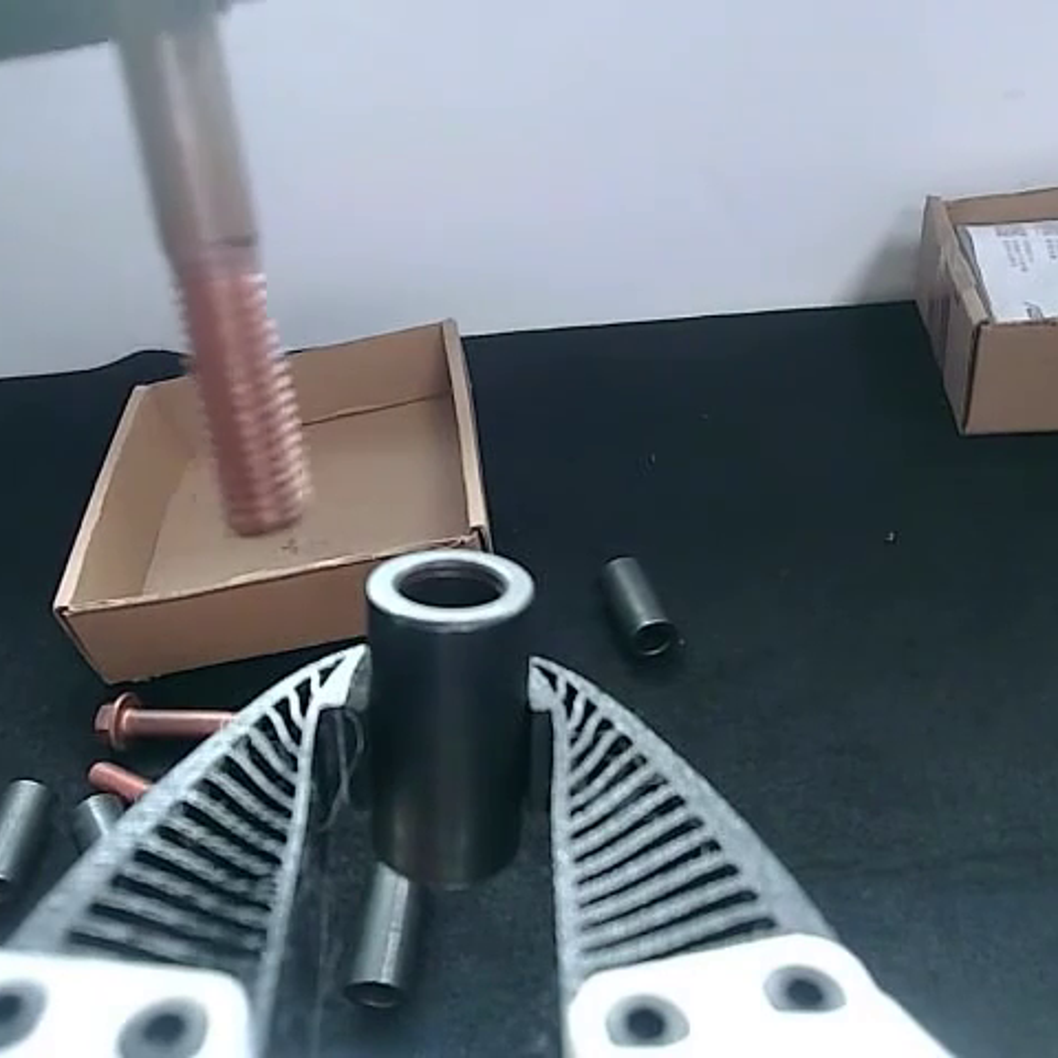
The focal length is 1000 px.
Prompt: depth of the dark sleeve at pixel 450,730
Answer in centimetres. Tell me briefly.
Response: Along the camera's viewing axis, the dark sleeve at pixel 450,730 is 11.6 cm out.

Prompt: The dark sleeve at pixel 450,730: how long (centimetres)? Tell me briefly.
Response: The estimated length of the dark sleeve at pixel 450,730 is 4.2 cm.

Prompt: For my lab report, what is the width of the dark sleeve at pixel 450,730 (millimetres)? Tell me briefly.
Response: The dark sleeve at pixel 450,730 is roughly 20 mm across.

